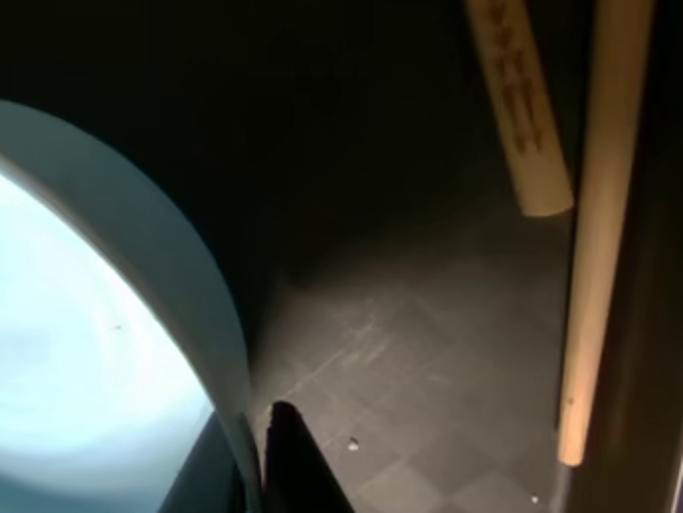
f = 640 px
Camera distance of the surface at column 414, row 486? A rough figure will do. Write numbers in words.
one hundred thirty-two millimetres
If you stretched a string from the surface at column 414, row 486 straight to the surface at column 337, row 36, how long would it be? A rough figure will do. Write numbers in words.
eighty-seven millimetres
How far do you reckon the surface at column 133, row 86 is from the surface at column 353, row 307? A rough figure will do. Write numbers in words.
fifty-five millimetres
